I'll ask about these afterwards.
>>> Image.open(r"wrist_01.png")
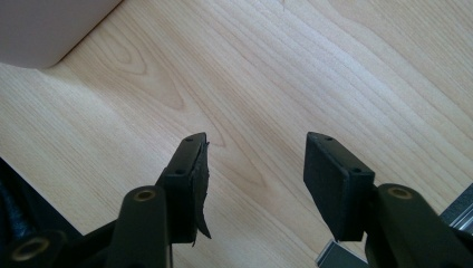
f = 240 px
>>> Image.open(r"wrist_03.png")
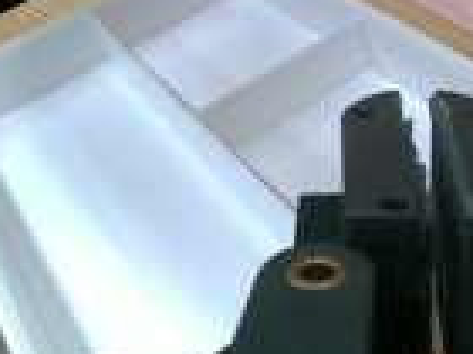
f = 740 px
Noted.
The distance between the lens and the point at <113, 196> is 27.5 cm.
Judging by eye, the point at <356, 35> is 27.0 cm from the camera.
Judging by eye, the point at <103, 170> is 28.8 cm from the camera.
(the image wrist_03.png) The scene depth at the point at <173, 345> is 22.1 cm.
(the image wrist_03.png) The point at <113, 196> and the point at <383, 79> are 10.7 cm apart.
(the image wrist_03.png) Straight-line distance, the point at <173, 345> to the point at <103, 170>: 9.0 cm.
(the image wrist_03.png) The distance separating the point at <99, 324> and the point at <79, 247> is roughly 3.6 cm.
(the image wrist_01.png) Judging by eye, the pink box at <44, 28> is 13.3 cm from the camera.
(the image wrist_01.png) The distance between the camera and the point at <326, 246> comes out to 16.3 cm.
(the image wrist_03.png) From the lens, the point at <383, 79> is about 27.1 cm away.
